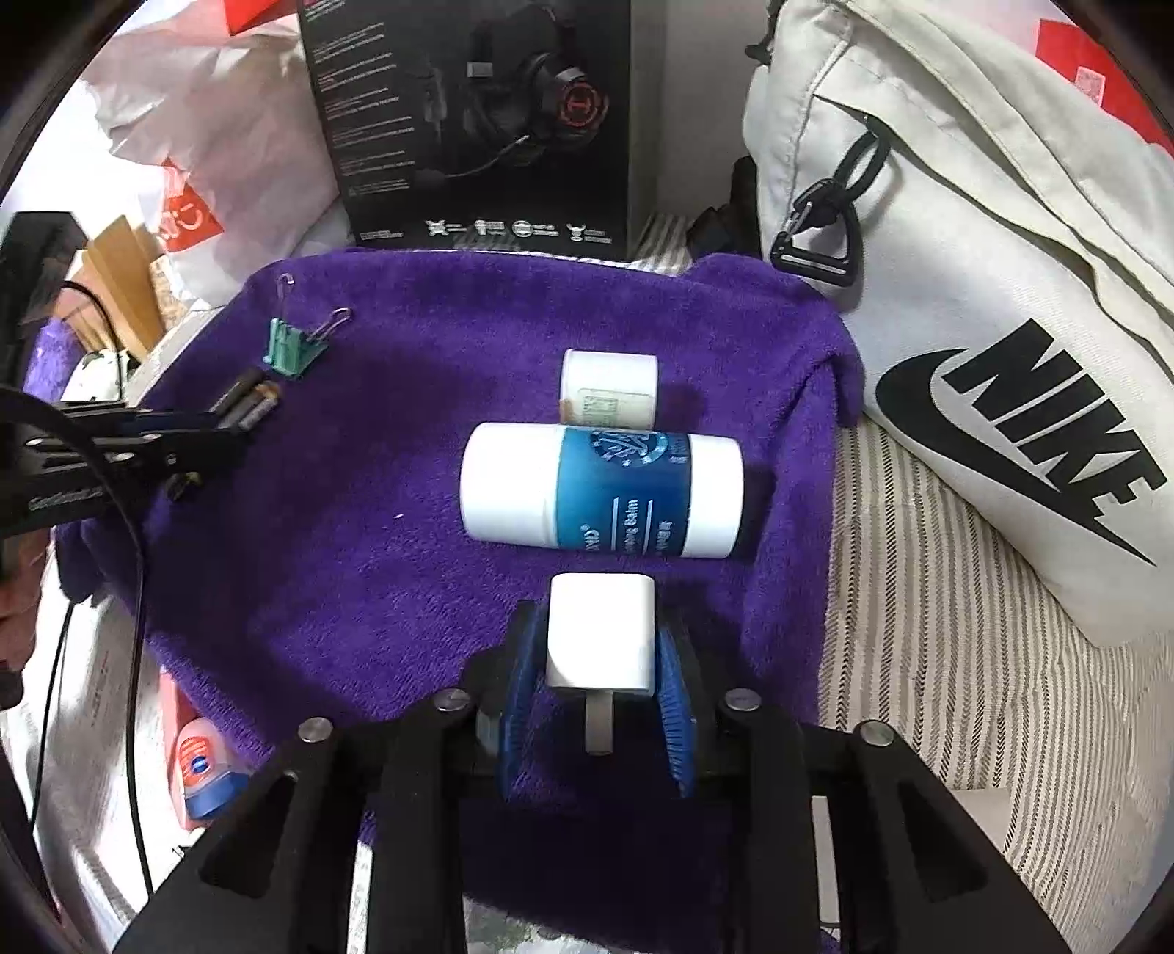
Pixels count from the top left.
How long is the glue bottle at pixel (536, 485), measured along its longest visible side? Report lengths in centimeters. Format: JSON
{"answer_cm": 7.5}
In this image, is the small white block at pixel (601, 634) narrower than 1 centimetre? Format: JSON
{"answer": false}
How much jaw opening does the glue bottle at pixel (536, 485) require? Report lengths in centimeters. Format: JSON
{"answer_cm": 3.2}
